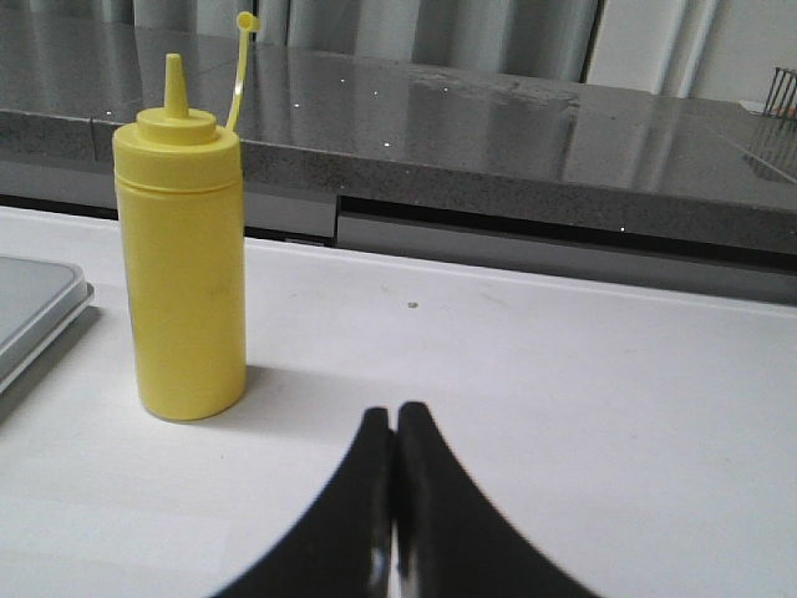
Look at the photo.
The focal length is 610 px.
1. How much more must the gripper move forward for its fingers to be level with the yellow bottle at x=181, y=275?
Something like 19.7 cm.
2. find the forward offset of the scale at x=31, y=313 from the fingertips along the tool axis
Around 25.0 cm to go.
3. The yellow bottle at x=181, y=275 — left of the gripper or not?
Yes
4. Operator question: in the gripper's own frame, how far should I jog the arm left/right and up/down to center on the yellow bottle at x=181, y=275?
You'd move 11.4 cm left and 3.5 cm down.
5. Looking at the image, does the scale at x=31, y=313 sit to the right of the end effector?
No
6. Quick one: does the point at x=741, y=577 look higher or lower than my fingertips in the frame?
The point at x=741, y=577 is lower in the frame.
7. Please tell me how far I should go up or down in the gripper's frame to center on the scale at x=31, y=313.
You'd move 7.9 cm down.
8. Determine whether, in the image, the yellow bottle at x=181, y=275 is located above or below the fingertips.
The yellow bottle at x=181, y=275 appears above the fingertips in the image.
